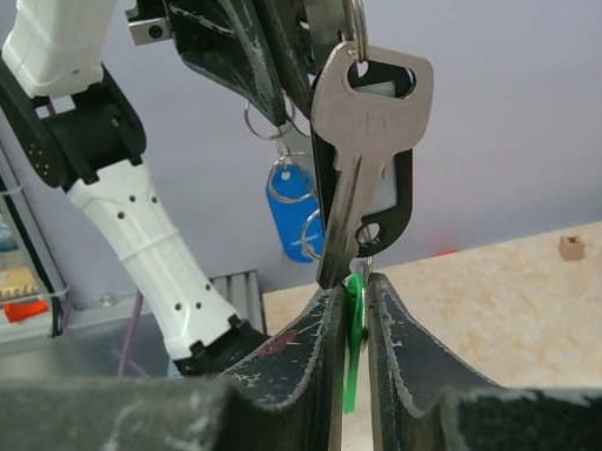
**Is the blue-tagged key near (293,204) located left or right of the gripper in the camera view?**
left

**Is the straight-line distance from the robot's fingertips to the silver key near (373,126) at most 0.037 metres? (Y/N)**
N

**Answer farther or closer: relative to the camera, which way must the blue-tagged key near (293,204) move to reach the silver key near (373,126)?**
closer

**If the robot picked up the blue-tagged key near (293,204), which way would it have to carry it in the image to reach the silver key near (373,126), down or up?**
up

